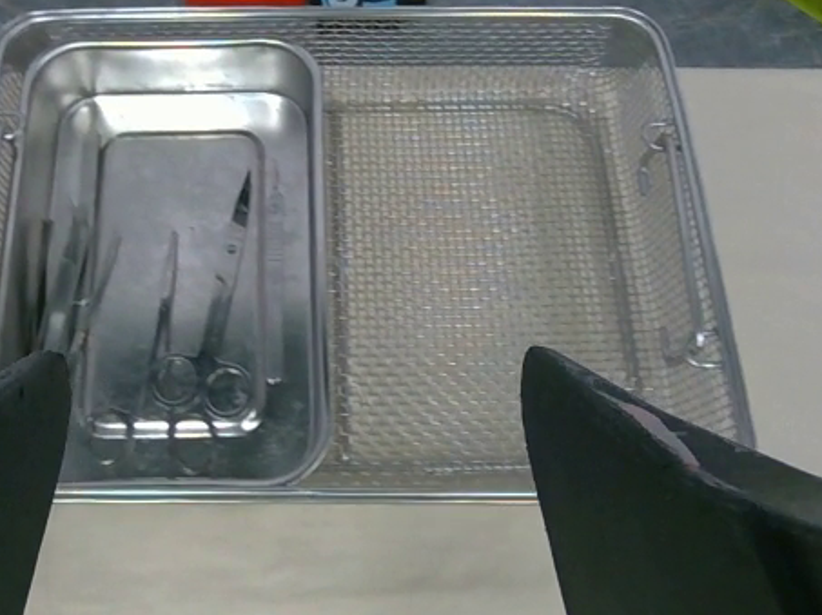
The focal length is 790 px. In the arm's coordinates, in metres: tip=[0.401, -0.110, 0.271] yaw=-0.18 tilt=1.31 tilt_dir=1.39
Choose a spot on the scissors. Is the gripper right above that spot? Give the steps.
Scissors: pixel (225, 287)
Spot straight below the gripper: (302, 525)
Gap right in the picture ≈ -0.040 m
Gap up in the picture ≈ 0.120 m
Picture right, in the arm's axes = (cos(yaw), sin(yaw)) = (cos(-0.18), sin(-0.18)) = (0.984, -0.179)
Picture up, in the arm's axes = (-sin(yaw), cos(yaw)) = (0.179, 0.984)
Move = gap right × picture right + gap up × picture up = -0.040 × (0.984, -0.179) + 0.120 × (0.179, 0.984) = (-0.018, 0.125) m
New position = tip + move = (0.401, -0.110) + (-0.018, 0.125) = (0.383, 0.015) m
Length of the move = √((-0.018)² + 0.125²) = 0.126 m
Lined up (within 0.02 m)? 0.126 ≥ 0.02, so no
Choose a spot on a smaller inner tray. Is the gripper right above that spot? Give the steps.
Smaller inner tray: pixel (291, 253)
Spot straight below the gripper: (302, 525)
Gap right in the picture ≈ -0.005 m
Gap up in the picture ≈ 0.141 m
Picture right, in the arm's axes = (cos(yaw), sin(yaw)) = (cos(-0.18), sin(-0.18)) = (0.984, -0.179)
Picture up, in the arm's axes = (-sin(yaw), cos(yaw)) = (0.179, 0.984)
Move = gap right × picture right + gap up × picture up = -0.005 × (0.984, -0.179) + 0.141 × (0.179, 0.984) = (0.020, 0.140) m
New position = tip + move = (0.401, -0.110) + (0.020, 0.140) = (0.421, 0.030) m
Length of the move = √(0.020² + 0.140²) = 0.141 m
Lined up (within 0.02 m)? 0.141 ≥ 0.02, so no
